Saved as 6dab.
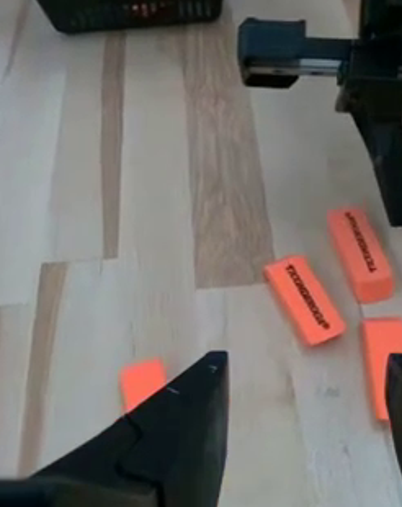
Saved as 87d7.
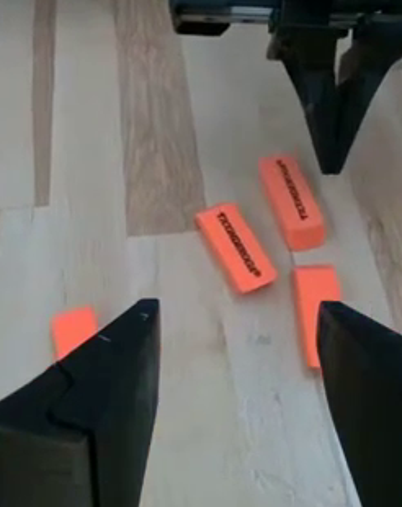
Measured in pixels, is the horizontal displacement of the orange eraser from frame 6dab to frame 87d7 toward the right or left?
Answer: Left.
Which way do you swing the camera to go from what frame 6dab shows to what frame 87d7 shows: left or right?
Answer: Right.
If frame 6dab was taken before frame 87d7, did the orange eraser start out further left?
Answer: No.
